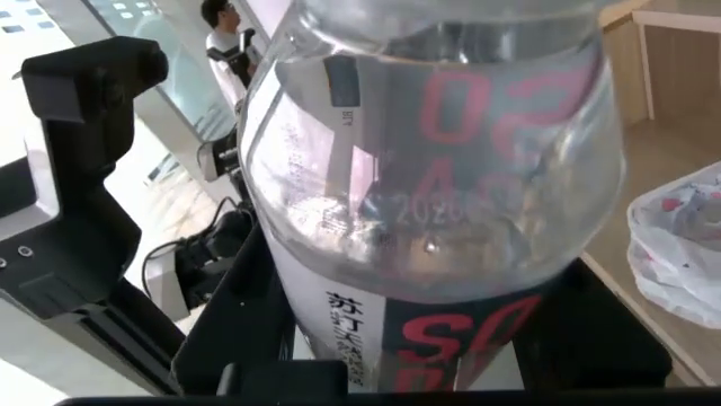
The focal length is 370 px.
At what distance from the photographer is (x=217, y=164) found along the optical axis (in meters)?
1.49

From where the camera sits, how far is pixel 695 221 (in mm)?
585

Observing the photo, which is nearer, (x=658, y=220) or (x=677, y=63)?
(x=658, y=220)

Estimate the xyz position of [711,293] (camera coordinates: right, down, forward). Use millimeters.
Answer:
(461, 121, 475)

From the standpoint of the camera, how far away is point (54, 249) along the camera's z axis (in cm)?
23.3

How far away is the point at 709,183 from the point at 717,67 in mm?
350

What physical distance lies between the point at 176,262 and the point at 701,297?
0.79 m

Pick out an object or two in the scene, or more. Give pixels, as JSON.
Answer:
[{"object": "bottle", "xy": [438, 193]}]

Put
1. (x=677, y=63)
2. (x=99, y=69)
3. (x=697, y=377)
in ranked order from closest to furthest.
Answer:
(x=99, y=69) → (x=697, y=377) → (x=677, y=63)

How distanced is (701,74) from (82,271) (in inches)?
42.48

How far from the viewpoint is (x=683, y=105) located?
789 millimetres

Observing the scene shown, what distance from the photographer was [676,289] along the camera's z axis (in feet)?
1.72

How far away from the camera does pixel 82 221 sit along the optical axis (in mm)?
235

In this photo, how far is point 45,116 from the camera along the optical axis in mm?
176

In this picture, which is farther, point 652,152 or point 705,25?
point 652,152

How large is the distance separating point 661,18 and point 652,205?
380mm

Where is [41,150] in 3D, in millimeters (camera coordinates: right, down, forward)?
(-168, -27, 196)

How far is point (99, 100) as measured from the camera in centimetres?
18.4
